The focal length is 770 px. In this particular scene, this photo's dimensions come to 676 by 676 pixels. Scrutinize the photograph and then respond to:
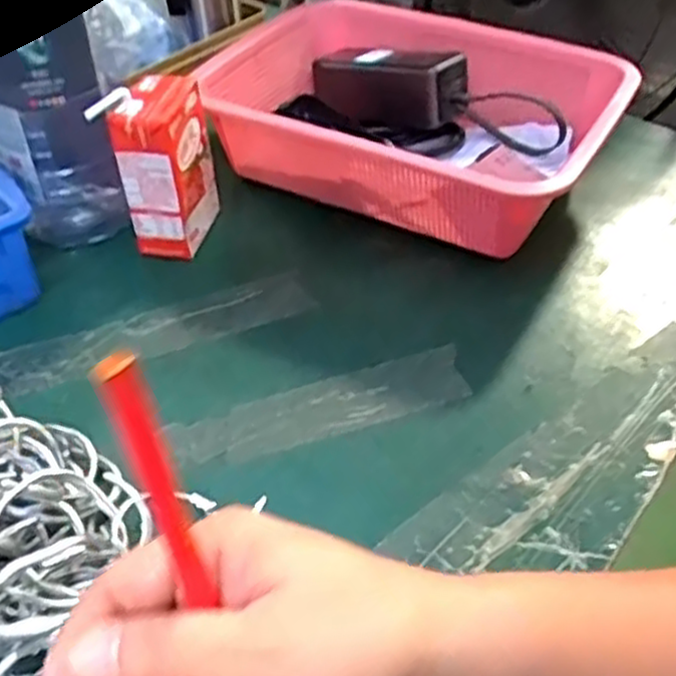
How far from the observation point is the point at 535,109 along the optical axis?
61.2cm

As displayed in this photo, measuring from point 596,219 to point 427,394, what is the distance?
0.707 ft

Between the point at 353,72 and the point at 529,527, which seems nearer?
the point at 529,527

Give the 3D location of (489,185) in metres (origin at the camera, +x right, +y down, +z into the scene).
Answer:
(0.093, -0.094, 0.476)

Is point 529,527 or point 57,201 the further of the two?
point 57,201

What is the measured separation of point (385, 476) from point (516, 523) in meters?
0.071

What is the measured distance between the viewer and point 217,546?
228mm

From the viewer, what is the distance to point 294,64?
660mm

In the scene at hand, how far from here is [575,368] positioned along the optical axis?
0.459 meters

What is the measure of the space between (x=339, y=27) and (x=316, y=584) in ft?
1.846

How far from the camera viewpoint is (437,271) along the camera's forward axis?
1.760 feet

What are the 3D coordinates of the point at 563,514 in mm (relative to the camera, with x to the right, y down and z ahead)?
(116, 91, 397)

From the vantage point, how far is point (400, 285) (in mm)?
530

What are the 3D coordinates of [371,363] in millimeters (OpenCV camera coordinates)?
(21, 16, 473)

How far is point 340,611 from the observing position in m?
0.214

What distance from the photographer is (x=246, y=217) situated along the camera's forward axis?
0.589 meters

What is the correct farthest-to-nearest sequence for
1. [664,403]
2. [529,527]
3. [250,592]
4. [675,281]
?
[675,281] > [664,403] > [529,527] > [250,592]

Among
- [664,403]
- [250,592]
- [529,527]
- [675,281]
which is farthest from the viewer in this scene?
[675,281]

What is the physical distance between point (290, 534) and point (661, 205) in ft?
1.519

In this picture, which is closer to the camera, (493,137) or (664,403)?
(664,403)

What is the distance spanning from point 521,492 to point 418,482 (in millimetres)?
54

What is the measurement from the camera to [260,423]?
43.2 cm

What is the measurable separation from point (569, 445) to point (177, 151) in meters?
0.311
